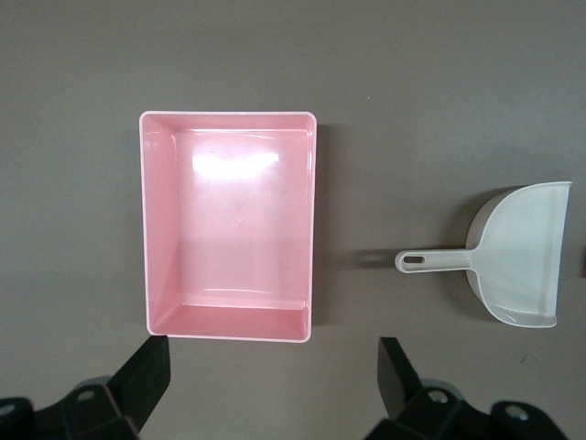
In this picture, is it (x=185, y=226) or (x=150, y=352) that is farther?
(x=185, y=226)

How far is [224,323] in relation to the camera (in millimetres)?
557

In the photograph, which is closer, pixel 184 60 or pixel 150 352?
pixel 150 352

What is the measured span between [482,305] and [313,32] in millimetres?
520

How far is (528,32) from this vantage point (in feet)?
1.744

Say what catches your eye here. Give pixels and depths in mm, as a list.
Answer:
- beige dustpan [526, 257]: 572 mm

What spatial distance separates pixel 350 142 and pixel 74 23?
47.9cm

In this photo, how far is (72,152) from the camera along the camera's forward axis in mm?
589

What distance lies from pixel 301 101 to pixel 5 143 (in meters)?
0.502

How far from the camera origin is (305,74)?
555 millimetres

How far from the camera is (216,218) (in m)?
0.590

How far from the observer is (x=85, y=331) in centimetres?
63.0

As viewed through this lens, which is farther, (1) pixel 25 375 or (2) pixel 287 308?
(1) pixel 25 375

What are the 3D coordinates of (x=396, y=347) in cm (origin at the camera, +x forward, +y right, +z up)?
(13.8, 3.9, -4.8)

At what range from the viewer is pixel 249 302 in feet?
1.989

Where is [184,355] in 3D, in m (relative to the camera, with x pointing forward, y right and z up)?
(0.627, -0.198, -0.233)

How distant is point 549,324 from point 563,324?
3.0 cm

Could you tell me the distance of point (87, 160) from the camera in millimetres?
590
